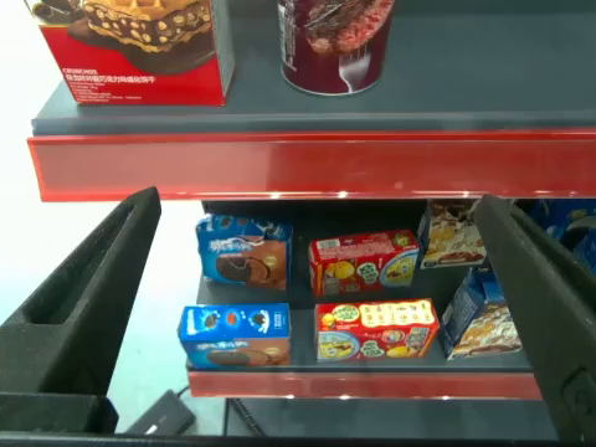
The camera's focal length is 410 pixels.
**Question:** How far off is the biscuit packs at (x=378, y=329) from whoever took this picture? Reply in plain English.
**Answer:** The z-distance from the camera to the biscuit packs at (x=378, y=329) is 18.7 inches.

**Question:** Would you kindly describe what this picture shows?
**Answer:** Two dark gripper fingers are open in front of red-edged shelves holding small blue and red snack boxes, with a larger red box and a dark can on the shelf above.

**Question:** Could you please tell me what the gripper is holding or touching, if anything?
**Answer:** Nothing; it looks empty

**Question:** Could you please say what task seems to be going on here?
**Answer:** Picking or stocking shelf items

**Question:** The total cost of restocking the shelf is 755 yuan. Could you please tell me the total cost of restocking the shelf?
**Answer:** The total cost of restocking the shelf is 755 yuan.

